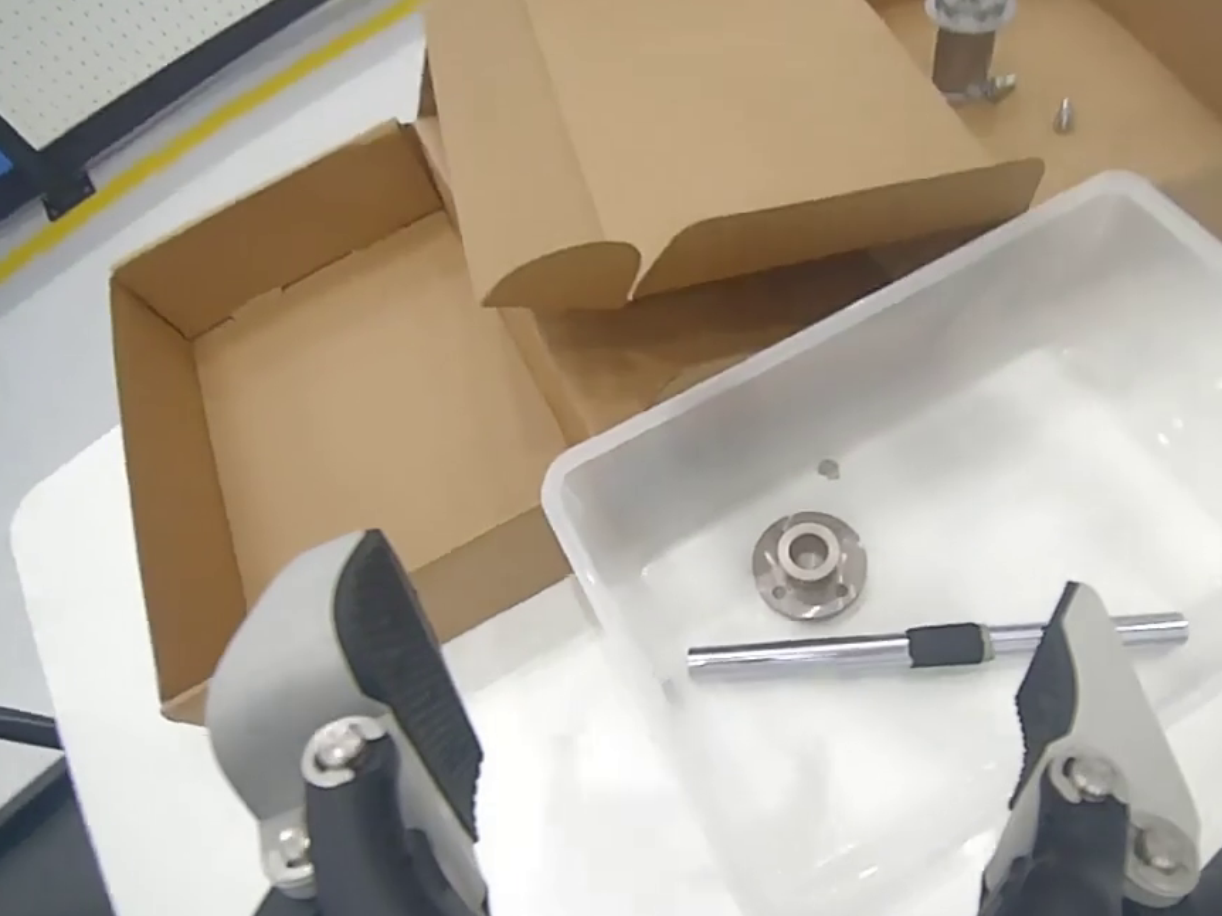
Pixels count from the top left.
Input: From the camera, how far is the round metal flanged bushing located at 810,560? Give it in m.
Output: I'd estimate 0.34 metres.
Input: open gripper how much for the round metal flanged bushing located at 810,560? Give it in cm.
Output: Looks like 6 centimetres.
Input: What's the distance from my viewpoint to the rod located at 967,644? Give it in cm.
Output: Roughly 31 centimetres from the viewpoint.
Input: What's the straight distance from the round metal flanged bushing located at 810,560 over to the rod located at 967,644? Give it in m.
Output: My estimate is 0.08 metres.
